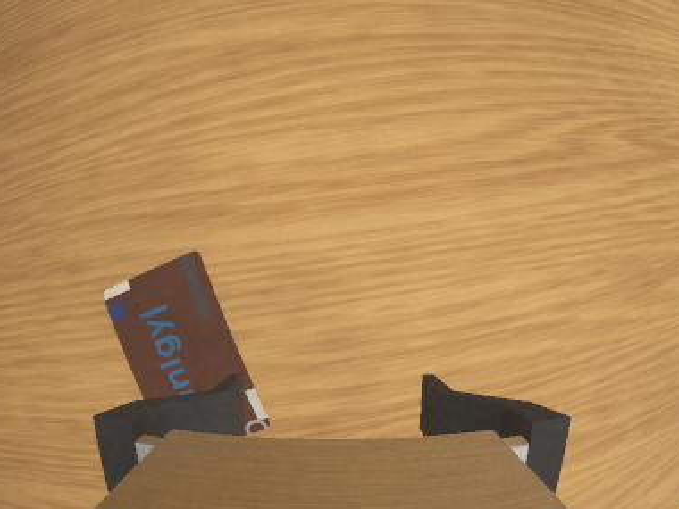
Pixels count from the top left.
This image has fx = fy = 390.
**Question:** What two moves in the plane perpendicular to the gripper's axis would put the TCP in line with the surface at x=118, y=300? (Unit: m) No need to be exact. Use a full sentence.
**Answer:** The gripper is lined up with the surface at x=118, y=300 once it moves 0.10 meters to the left and 0.04 meters up.

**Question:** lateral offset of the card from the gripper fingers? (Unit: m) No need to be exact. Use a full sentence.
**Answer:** The arm's lateral step to align the jaws with the card is 0.07 meters to the left.

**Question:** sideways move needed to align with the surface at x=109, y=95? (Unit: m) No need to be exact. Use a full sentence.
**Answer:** The sideways correction needed to align the end effector with the surface at x=109, y=95 is 0.11 meters to the left.

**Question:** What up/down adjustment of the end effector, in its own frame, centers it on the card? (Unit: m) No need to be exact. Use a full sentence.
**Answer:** The up/down move of the end effector in its own frame that lines it up with the card is 0.02 meters up.

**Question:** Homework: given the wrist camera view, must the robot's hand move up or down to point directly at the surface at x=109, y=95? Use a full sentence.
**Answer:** In the camera picture, the vertical way to aim at the surface at x=109, y=95 is up.

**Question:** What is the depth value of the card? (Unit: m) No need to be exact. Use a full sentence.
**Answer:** The card sits 0.16 meters from the camera.

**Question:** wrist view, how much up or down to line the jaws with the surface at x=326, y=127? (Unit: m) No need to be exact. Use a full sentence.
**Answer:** To line the gripper up with the surface at x=326, y=127 in its own frame, it must move 0.12 meters up.

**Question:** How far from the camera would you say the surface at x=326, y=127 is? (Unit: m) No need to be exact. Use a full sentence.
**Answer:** The z-distance from the camera to the surface at x=326, y=127 is 0.17 meters.

